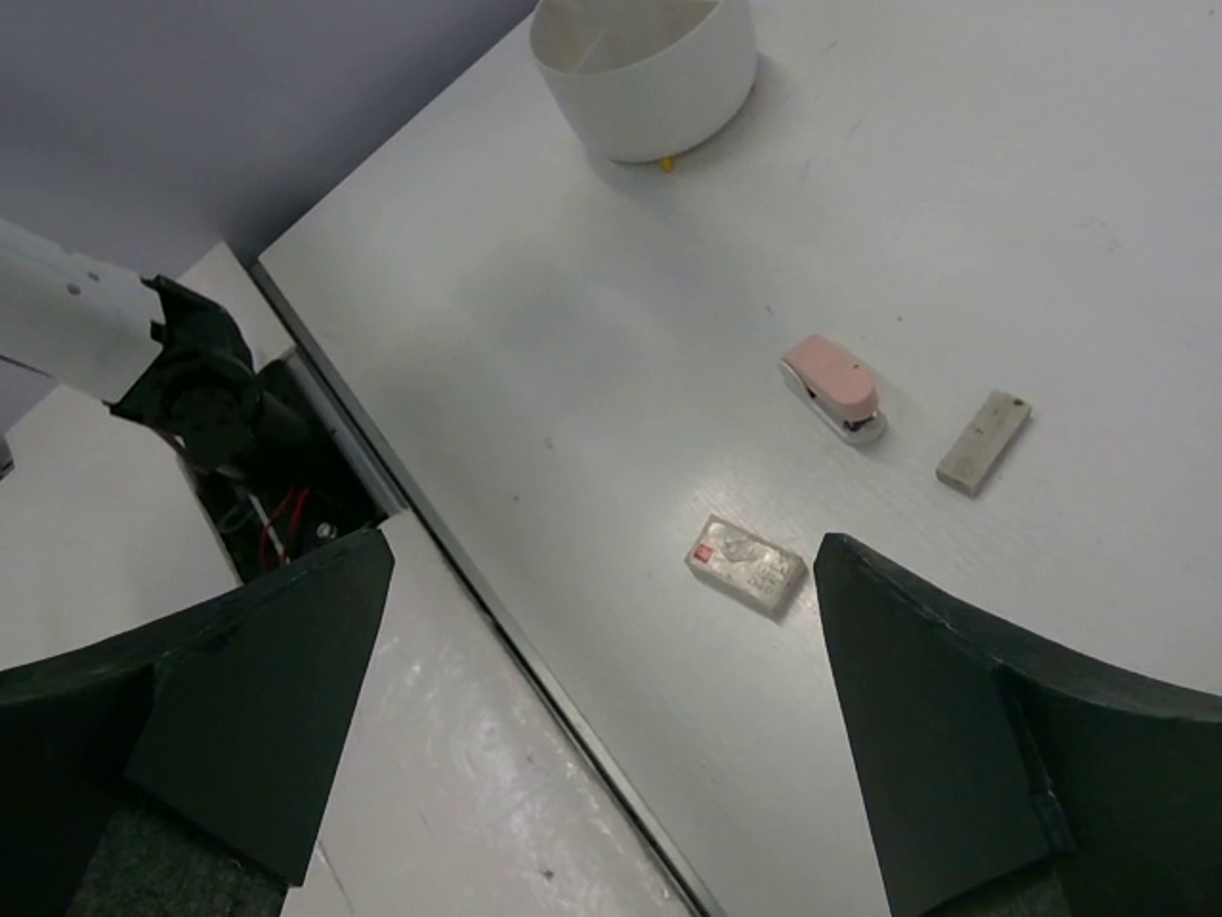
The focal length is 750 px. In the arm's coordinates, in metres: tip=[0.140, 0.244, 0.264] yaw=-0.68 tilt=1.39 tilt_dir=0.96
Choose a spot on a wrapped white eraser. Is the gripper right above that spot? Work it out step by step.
Wrapped white eraser: at (743, 566)
Where the gripper would land: (810, 733)
Error right in the picture ≈ -0.022 m
Error up in the picture ≈ 0.080 m
Picture right, in the arm's axes = (cos(yaw), sin(yaw)) = (cos(-0.68), sin(-0.68)) = (0.778, -0.629)
Picture up, in the arm's axes = (-sin(yaw), cos(yaw)) = (0.629, 0.778)
Move = error right × picture right + error up × picture up = -0.022 × (0.778, -0.629) + 0.080 × (0.629, 0.778) = (0.033, 0.076) m
Goal = tip + move = (0.140, 0.244) + (0.033, 0.076) = (0.173, 0.320) m
Length of the move = √(0.033² + 0.076²) = 0.083 m
Lined up (within 0.02 m)? 0.083 ≥ 0.02, so no
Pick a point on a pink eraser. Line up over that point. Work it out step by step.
Pink eraser: at (831, 384)
Where the gripper would land: (810, 733)
Error right in the picture ≈ 0.035 m
Error up in the picture ≈ 0.162 m
Picture right, in the arm's axes = (cos(yaw), sin(yaw)) = (cos(-0.68), sin(-0.68)) = (0.778, -0.629)
Picture up, in the arm's axes = (-sin(yaw), cos(yaw)) = (0.629, 0.778)
Move = error right × picture right + error up × picture up = 0.035 × (0.778, -0.629) + 0.162 × (0.629, 0.778) = (0.129, 0.104) m
Goal = tip + move = (0.140, 0.244) + (0.129, 0.104) = (0.269, 0.348) m
Length of the move = √(0.129² + 0.104²) = 0.166 m
Lined up to begin with (within 0.02 m)? 0.166 ≥ 0.02, so no
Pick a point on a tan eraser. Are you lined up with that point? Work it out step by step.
Tan eraser: at (982, 442)
Where the gripper would land: (810, 733)
Error right in the picture ≈ 0.101 m
Error up in the picture ≈ 0.130 m
Picture right, in the arm's axes = (cos(yaw), sin(yaw)) = (cos(-0.68), sin(-0.68)) = (0.778, -0.629)
Picture up, in the arm's axes = (-sin(yaw), cos(yaw)) = (0.629, 0.778)
Move = error right × picture right + error up × picture up = 0.101 × (0.778, -0.629) + 0.130 × (0.629, 0.778) = (0.160, 0.038) m
Goal = tip + move = (0.140, 0.244) + (0.160, 0.038) = (0.300, 0.282) m
Length of the move = √(0.160² + 0.038²) = 0.164 m
Lined up (within 0.02 m)? 0.164 ≥ 0.02, so no
